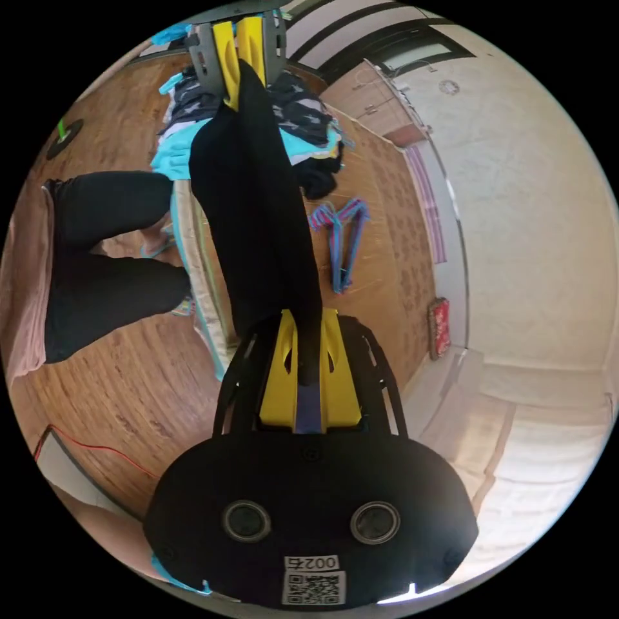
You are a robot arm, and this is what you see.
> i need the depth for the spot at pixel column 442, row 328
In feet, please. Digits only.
5.2
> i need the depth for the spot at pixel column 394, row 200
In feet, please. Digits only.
3.8
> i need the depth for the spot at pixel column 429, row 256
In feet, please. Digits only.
5.4
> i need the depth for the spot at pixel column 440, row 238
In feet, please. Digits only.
5.1
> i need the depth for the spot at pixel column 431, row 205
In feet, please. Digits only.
4.9
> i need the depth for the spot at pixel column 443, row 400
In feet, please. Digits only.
3.9
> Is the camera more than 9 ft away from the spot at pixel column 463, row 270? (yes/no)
No
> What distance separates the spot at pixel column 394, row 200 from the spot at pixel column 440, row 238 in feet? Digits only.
2.8
